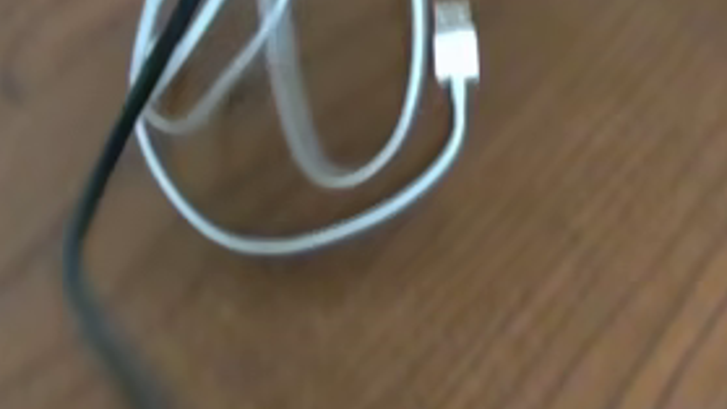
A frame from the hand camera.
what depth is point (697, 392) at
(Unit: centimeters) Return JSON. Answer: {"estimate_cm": 22.7}
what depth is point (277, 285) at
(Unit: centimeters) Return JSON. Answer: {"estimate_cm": 25.1}
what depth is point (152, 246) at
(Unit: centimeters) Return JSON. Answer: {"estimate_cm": 26.0}
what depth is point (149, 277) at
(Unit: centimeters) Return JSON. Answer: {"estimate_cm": 25.6}
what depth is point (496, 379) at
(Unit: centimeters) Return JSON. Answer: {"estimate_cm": 23.4}
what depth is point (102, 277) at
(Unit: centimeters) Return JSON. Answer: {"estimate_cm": 25.8}
